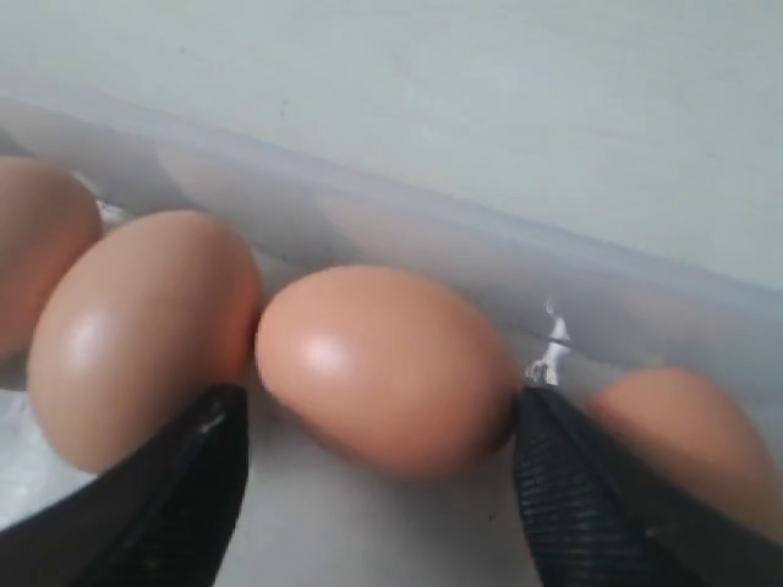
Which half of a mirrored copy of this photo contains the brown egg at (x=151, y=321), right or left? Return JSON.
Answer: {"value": "right"}
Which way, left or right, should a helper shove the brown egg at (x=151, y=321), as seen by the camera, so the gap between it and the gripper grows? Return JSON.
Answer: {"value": "left"}
